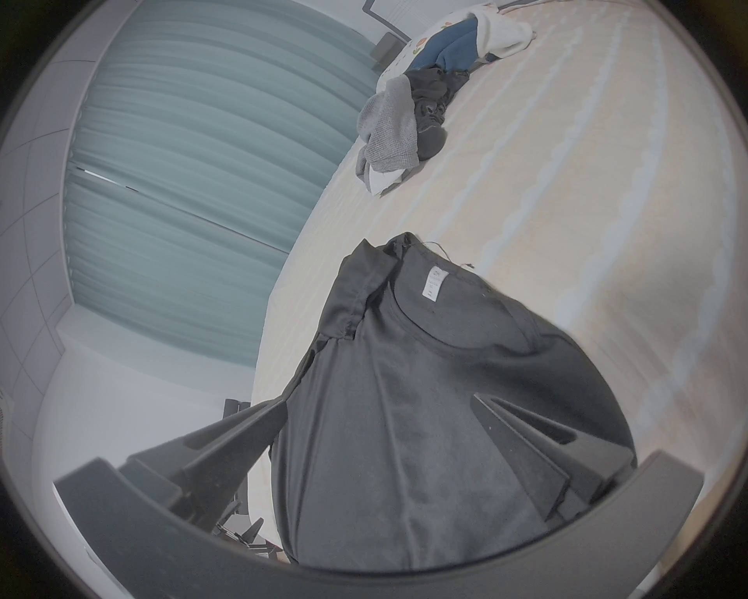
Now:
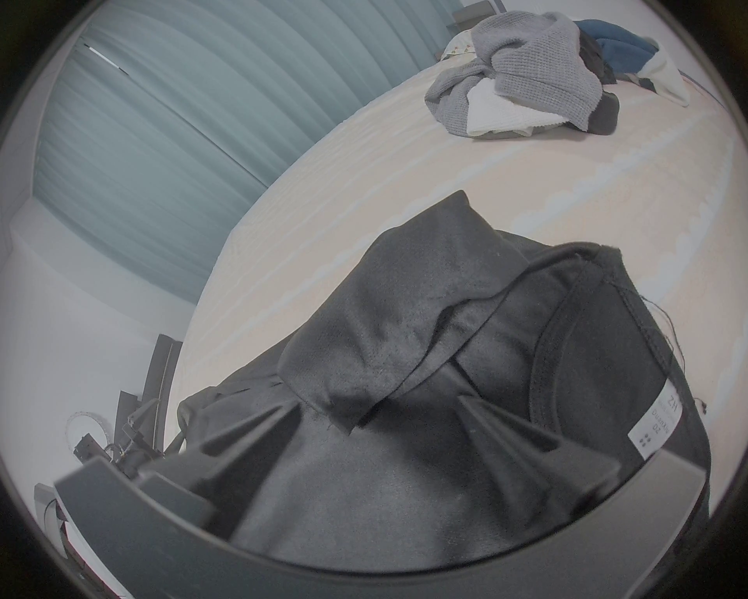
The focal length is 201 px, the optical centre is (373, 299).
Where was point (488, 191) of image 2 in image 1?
[380, 227]
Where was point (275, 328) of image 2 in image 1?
[315, 327]
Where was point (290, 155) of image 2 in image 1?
[298, 224]
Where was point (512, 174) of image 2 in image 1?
[389, 213]
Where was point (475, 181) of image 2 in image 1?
[376, 226]
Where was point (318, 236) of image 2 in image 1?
[325, 276]
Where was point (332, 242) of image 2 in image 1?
[332, 276]
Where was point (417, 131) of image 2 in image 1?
[360, 196]
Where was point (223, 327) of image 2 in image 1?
[285, 350]
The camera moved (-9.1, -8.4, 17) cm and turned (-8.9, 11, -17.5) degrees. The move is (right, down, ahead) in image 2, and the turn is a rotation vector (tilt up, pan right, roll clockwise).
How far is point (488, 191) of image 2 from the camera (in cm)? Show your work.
In image 1: (380, 227)
Lens distortion: too large to triangulate
Estimated depth: about 12.7 cm
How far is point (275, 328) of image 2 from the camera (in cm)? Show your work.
In image 1: (315, 327)
Lens distortion: small
Corrected for the turn = (315, 327) rotated by (8.9, -11, 17.5) degrees = (269, 271)
Disparity in y = 271 - 328 = -57 px
Pixels from centre = 271 - 299 = -28 px
Depth = (focal length * move down - pixels from centre * move ahead) / disparity = (201 * (-8.4) - (-28) * 17) / (-57) = (-1688.4 - (-476)) / (-57) = -1212.4 / (-57) = 21.3 cm
